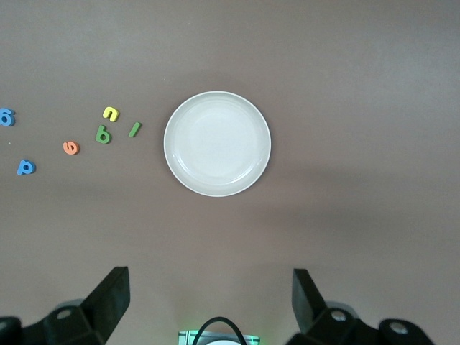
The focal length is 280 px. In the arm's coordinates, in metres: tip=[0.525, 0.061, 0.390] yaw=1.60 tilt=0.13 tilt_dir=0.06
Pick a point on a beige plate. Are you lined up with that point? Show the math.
Beige plate: pixel (217, 144)
Going straight down, the gripper lands at: (223, 155)
Error right in the image ≈ -0.011 m
Error up in the image ≈ 0.021 m
Image right, in the arm's axes = (cos(yaw), sin(yaw)) = (cos(1.60), sin(1.60)) = (-0.029, 1.000)
Image up, in the arm's axes = (-sin(yaw), cos(yaw)) = (-1.000, -0.029)
Move = error right × image right + error up × image up = -0.011 × (-0.029, 1.000) + 0.021 × (-1.000, -0.029) = (-0.021, -0.012) m
New position = tip + move = (0.525, 0.061) + (-0.021, -0.012) = (0.504, 0.049) m
Length of the move = √((-0.021)² + (-0.012)²) = 0.024 m
Lined up (within 0.02 m)? 0.024 ≥ 0.02, so no
